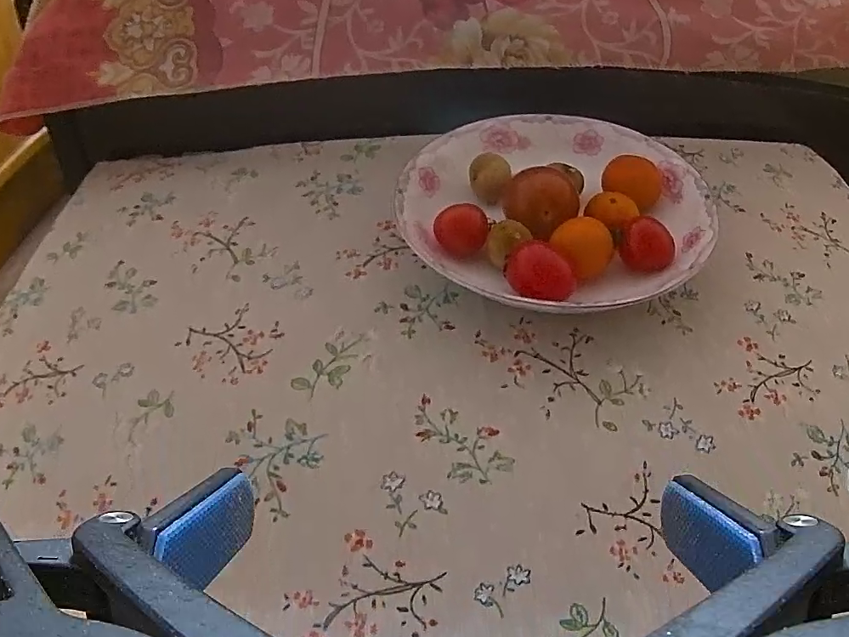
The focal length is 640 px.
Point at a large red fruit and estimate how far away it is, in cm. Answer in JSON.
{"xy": [461, 225], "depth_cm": 32.8}
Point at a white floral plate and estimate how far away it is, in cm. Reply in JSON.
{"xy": [432, 183], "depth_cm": 37.1}
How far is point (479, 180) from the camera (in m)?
0.36
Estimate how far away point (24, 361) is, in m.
0.29
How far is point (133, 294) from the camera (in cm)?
33.5
